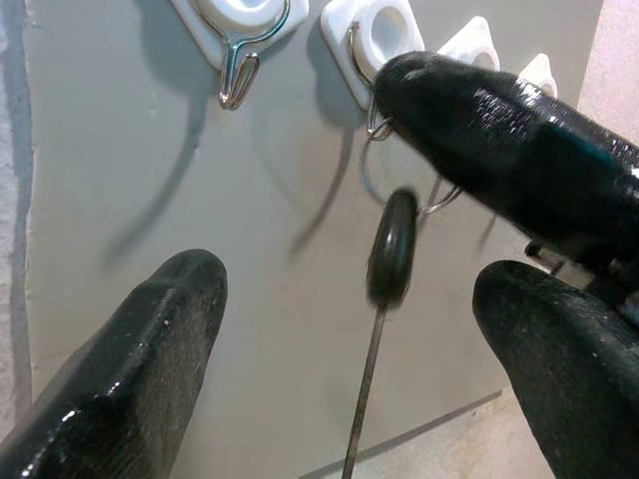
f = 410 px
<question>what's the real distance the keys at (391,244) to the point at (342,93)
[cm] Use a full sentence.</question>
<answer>Measured point to point, the keys at (391,244) and the point at (342,93) are 8.3 cm apart.</answer>
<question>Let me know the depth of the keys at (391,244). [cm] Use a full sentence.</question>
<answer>The keys at (391,244) appear at a camera distance of 11.2 cm.</answer>
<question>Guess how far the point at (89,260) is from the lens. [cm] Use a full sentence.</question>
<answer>The picture puts the point at (89,260) at a depth of 13.2 cm.</answer>
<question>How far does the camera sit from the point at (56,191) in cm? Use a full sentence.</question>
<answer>The point at (56,191) lies at roughly 12.3 cm from the camera.</answer>
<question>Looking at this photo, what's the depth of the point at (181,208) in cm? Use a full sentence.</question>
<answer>The distance from the camera to the point at (181,208) is 14.2 cm.</answer>
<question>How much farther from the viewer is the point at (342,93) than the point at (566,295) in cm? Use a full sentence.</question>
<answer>Along the optical axis, the point at (342,93) is offset behind the point at (566,295) by 9.3 cm.</answer>
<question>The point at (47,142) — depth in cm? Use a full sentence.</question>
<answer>From the lens, the point at (47,142) is about 11.9 cm away.</answer>
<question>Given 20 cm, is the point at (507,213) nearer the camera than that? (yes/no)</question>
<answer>Yes.</answer>
